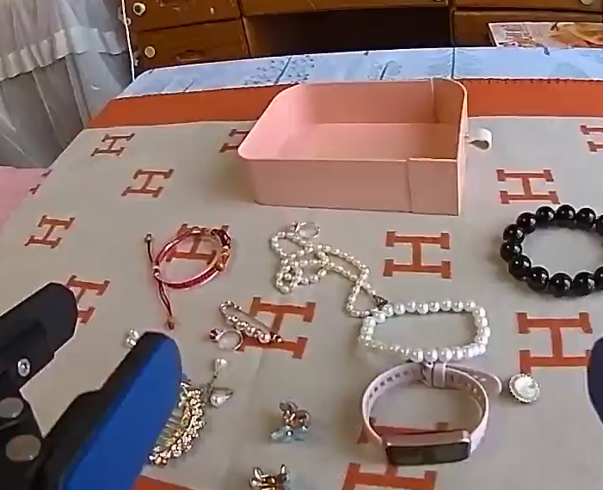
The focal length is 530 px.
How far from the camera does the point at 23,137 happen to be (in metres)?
1.545

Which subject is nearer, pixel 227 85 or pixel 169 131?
pixel 169 131

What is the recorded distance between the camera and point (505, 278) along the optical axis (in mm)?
325

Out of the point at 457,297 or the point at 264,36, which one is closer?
the point at 457,297

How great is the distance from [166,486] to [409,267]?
0.212 meters

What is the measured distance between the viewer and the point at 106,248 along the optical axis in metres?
0.439

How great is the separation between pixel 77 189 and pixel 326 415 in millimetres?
376

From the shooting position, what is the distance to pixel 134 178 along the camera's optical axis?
1.680ft

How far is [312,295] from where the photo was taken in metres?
0.354

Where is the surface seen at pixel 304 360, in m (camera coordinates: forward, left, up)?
(0.316, 0.000, -0.070)

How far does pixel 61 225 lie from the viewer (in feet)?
1.572

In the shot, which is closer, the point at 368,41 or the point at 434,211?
the point at 434,211

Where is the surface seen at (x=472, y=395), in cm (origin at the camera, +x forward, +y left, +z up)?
(27.0, -9.1, -8.5)

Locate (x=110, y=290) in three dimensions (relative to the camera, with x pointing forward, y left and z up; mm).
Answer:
(398, 152, -38)

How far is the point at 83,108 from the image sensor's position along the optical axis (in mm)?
1378

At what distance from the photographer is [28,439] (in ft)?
0.262

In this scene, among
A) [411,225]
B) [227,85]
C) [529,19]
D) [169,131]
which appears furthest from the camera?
[529,19]

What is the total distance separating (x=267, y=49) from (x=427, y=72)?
2.661 ft

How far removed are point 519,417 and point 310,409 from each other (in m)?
0.116

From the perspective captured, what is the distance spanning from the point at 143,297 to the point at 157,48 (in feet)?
3.626

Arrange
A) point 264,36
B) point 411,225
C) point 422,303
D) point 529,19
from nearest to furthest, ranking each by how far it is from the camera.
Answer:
1. point 422,303
2. point 411,225
3. point 529,19
4. point 264,36

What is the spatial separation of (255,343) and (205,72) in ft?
1.529

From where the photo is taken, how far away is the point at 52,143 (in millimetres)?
1528
